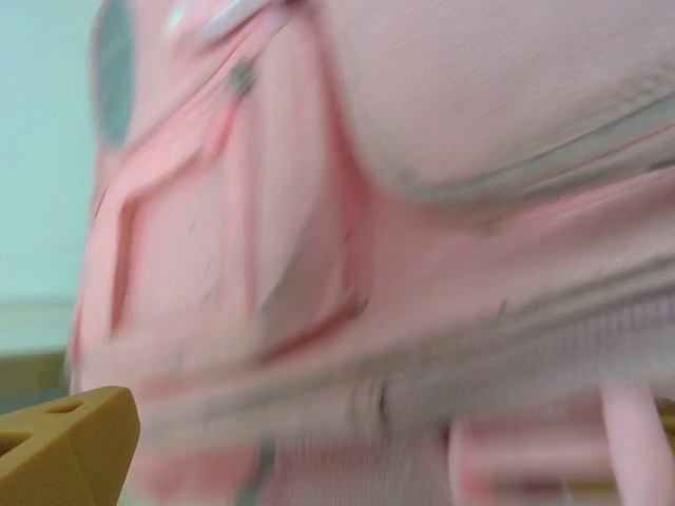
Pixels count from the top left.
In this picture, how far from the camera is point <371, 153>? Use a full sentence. Point <371, 153> sits 116 mm from the camera.
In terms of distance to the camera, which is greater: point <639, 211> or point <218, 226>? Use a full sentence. In this photo, of point <639, 211> and point <218, 226>, the more distant one is point <218, 226>.
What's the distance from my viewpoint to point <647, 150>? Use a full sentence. Point <647, 150> appears at a camera distance of 74 mm.
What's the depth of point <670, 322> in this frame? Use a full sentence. The camera is separated from point <670, 322> by 69 mm.
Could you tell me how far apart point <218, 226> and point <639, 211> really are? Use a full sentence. The direct distance between point <218, 226> and point <639, 211> works out to 130 mm.
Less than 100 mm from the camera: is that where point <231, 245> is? no
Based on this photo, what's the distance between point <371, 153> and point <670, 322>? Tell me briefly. Straight-line distance, point <371, 153> to point <670, 322>: 77 mm.
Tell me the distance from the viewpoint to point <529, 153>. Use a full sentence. Looking through the camera, point <529, 153> is about 87 mm away.
